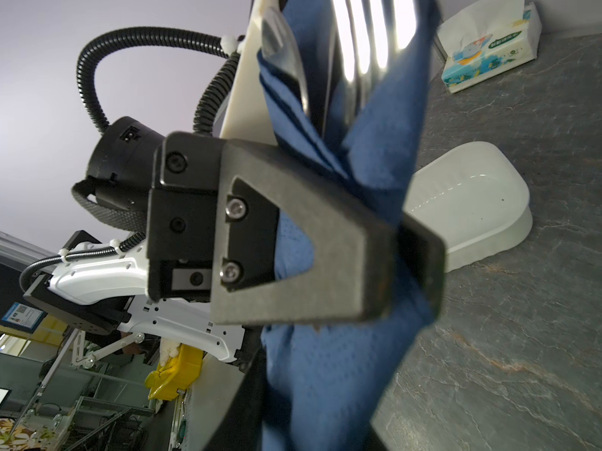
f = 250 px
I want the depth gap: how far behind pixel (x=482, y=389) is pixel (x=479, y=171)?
0.109m
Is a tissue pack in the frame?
Yes
